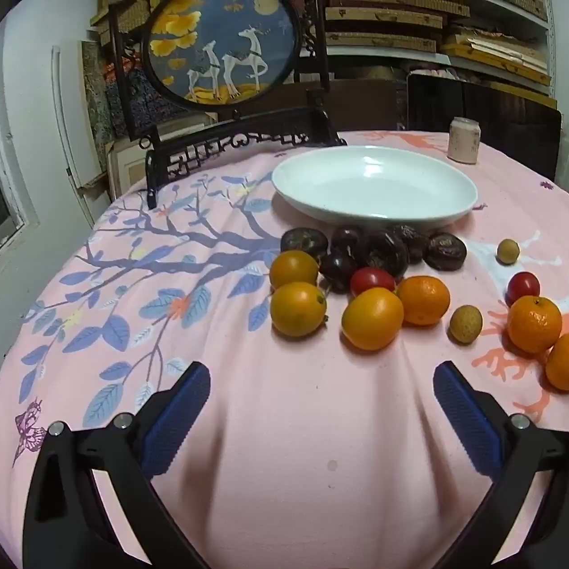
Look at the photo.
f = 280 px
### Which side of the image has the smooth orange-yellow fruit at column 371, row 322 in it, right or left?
right

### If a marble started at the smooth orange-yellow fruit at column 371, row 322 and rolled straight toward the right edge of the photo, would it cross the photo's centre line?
no

